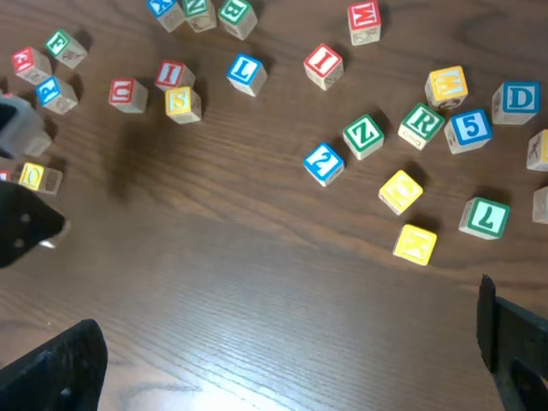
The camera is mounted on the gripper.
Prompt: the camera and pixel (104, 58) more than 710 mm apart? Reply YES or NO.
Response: NO.

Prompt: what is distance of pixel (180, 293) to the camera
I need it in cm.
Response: 41.5 cm.

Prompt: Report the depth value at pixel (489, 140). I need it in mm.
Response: 363 mm.

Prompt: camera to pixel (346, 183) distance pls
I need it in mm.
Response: 389 mm.

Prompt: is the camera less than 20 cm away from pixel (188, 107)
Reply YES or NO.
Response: NO.

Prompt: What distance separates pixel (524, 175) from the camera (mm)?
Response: 352 mm.

